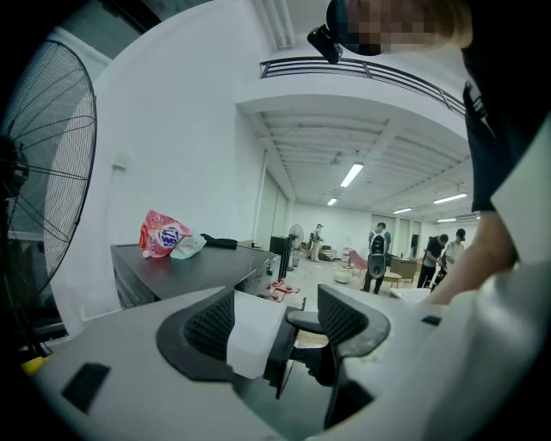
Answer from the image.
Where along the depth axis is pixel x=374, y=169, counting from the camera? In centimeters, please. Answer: roughly 250.7 centimeters
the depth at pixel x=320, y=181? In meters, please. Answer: roughly 4.007 meters
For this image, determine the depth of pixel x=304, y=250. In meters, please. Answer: roughly 4.846 meters
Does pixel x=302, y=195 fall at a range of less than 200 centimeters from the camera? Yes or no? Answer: no
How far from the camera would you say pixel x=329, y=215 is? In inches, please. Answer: roughly 189.9 inches
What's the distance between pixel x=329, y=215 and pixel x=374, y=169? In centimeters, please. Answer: roughly 254.6 centimeters
